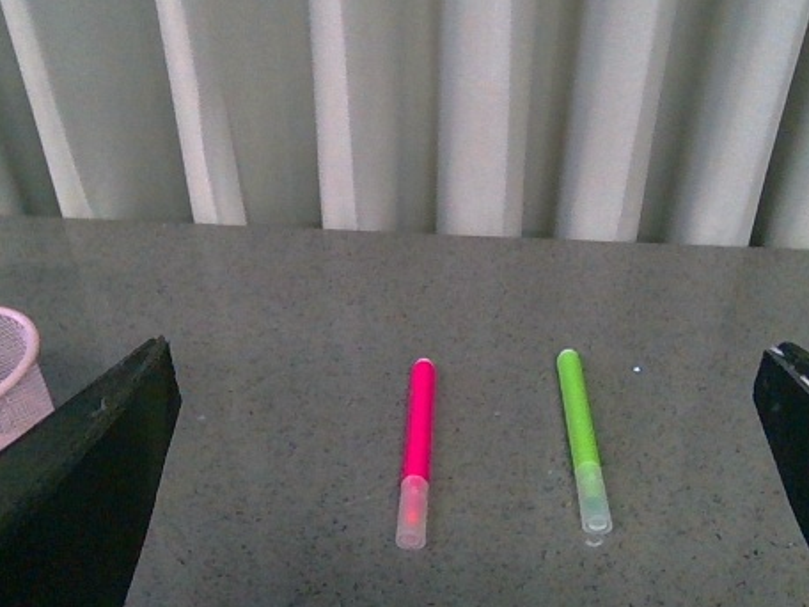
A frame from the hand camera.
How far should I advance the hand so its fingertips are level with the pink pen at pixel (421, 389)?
25.9 centimeters.

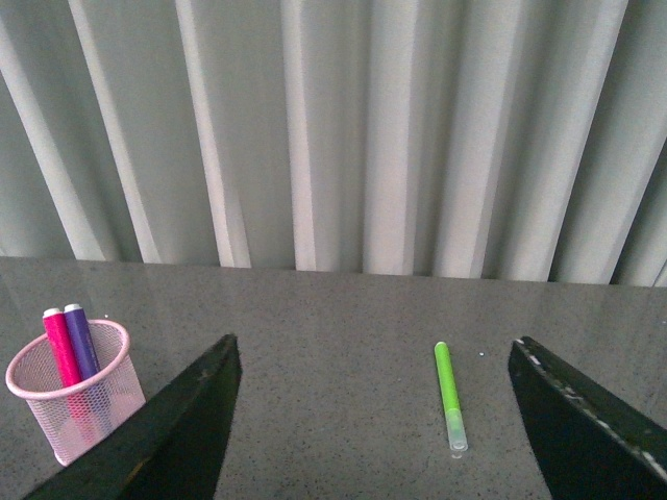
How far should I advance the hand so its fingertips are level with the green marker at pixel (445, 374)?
24.1 centimeters.

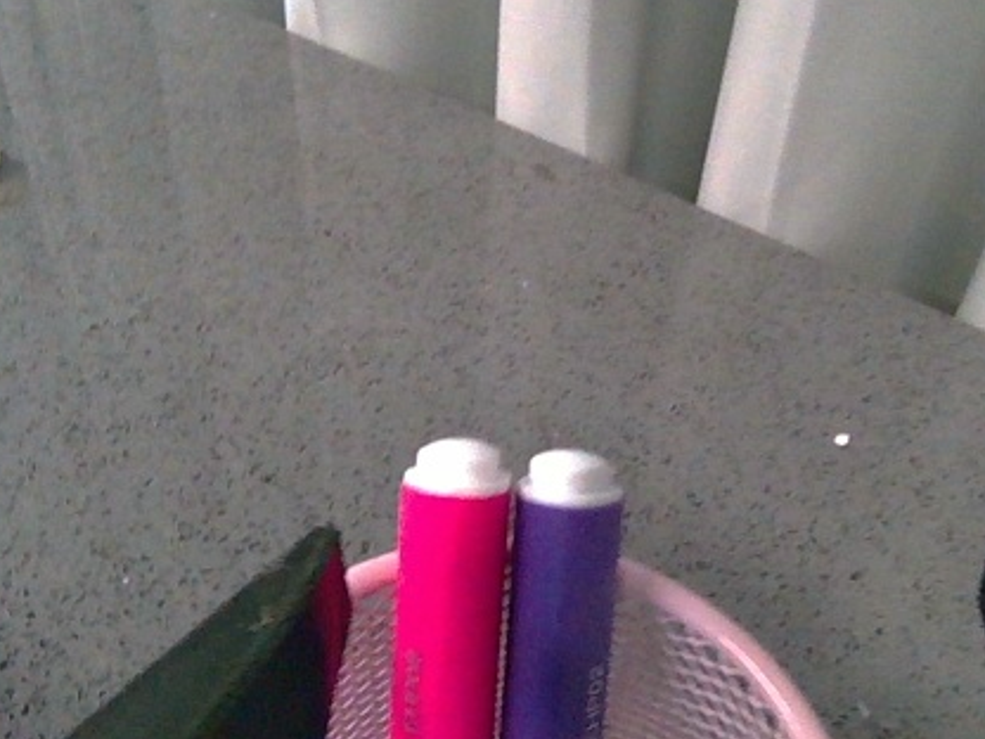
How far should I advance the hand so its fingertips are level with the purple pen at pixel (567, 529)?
1.8 centimeters.

